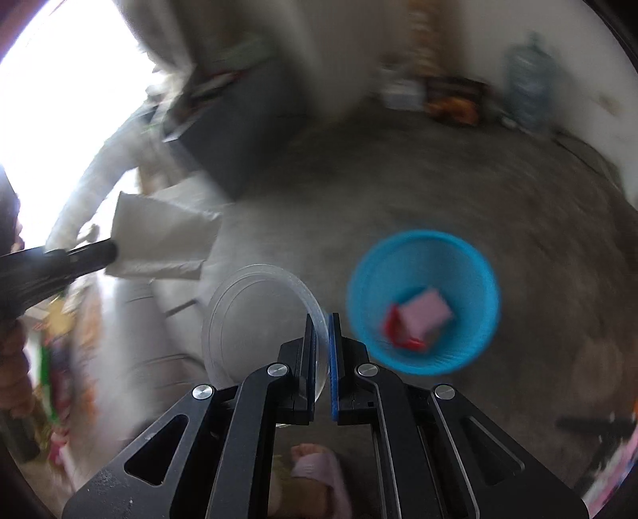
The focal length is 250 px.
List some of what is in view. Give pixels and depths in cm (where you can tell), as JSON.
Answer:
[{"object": "clear plastic lid", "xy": [255, 319]}, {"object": "blue trash basket", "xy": [474, 276], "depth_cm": 39.2}]

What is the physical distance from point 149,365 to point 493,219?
82.1cm

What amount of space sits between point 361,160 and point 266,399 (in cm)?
90.8

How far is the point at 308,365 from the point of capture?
0.281ft

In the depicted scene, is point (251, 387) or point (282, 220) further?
point (282, 220)

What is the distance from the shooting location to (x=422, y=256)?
47.3 cm

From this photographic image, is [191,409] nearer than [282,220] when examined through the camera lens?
Yes

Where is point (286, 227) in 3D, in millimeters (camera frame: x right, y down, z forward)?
(-132, -118, 819)

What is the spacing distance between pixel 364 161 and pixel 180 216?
31.85 inches

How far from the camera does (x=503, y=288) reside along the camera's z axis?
1.675 feet

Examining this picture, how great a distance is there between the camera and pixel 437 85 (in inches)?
27.51

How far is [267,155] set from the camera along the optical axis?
1000 millimetres

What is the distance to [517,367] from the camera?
0.415 m

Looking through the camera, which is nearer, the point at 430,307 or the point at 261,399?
the point at 261,399

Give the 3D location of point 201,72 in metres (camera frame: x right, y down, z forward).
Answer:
(-0.511, -0.785, 0.684)

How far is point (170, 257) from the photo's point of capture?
0.153 meters

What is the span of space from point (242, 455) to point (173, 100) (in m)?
1.075

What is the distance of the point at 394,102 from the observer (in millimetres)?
920
